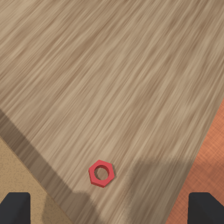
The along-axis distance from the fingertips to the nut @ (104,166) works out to 8.0 cm.
